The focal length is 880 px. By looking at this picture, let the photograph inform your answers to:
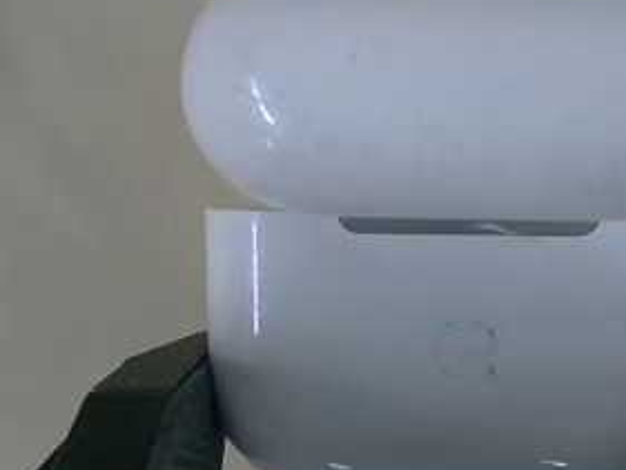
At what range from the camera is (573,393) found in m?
0.081

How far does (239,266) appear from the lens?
0.086m

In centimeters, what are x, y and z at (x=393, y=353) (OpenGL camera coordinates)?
(0.8, -1.1, -8.3)

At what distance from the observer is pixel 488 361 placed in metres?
0.082

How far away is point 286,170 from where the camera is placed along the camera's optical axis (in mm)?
76

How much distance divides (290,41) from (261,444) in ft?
0.130

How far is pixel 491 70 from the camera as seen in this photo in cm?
7.1

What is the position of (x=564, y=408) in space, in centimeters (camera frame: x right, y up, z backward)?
(2.4, -1.7, -8.1)

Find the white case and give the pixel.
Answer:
[462, 337]

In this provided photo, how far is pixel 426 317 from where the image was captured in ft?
0.269

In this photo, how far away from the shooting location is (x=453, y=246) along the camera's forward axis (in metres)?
0.081

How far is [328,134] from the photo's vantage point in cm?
7.3

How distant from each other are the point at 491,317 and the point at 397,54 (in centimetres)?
2.6

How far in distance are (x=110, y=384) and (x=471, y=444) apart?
0.034 meters
